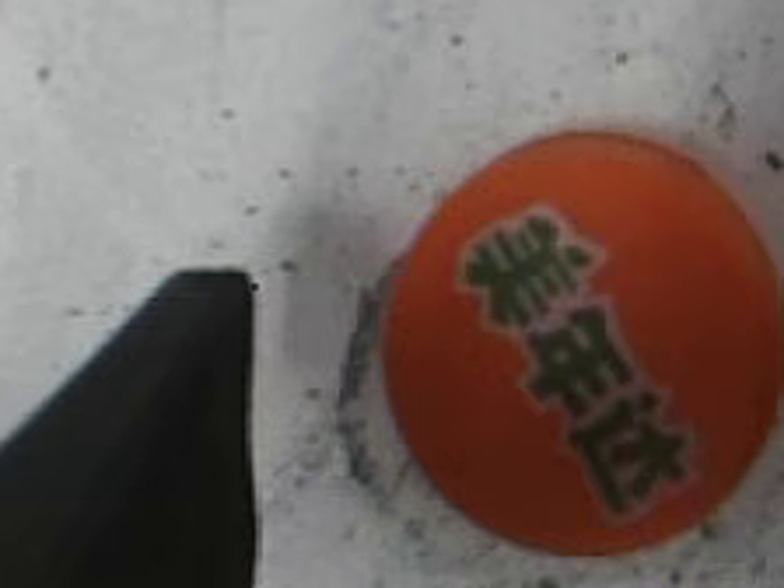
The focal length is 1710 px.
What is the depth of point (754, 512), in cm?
13.0
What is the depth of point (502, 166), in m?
0.123
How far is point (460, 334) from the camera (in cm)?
12.1
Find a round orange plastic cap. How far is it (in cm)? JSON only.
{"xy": [589, 320], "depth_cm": 11.9}
